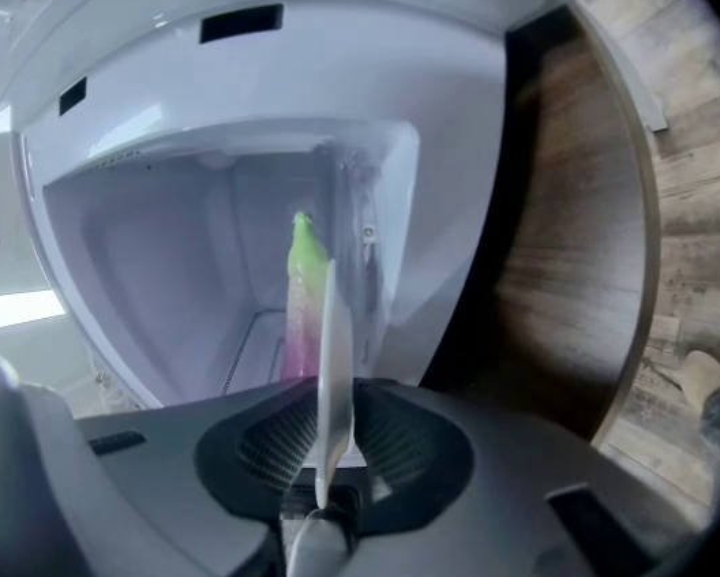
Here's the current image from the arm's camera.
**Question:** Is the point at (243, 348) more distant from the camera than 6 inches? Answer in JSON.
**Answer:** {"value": true}

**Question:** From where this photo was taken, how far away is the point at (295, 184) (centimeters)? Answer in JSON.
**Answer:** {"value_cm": 27.5}

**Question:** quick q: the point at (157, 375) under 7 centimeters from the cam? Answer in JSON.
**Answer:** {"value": false}

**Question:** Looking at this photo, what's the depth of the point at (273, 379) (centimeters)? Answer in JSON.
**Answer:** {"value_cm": 28.8}

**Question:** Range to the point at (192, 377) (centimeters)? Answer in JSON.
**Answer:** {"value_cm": 17.2}

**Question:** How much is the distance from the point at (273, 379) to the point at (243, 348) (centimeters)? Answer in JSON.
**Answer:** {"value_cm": 7.1}

